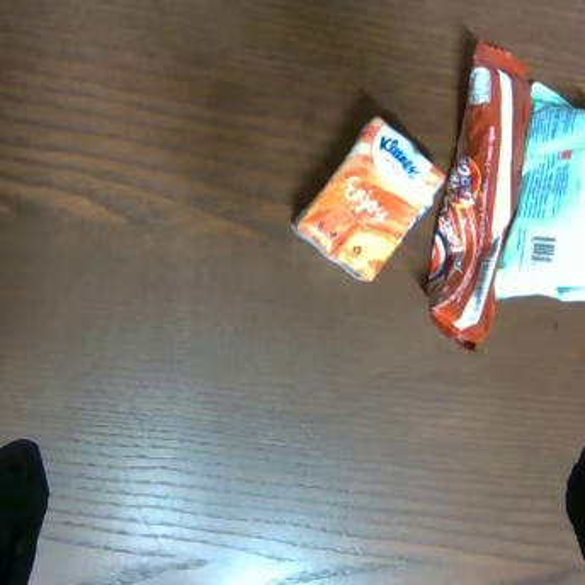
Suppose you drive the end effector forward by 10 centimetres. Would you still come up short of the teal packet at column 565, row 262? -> yes
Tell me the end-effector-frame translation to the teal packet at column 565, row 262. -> 14.0 centimetres right / 4.9 centimetres down / 19.8 centimetres forward
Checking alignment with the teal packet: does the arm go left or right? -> right
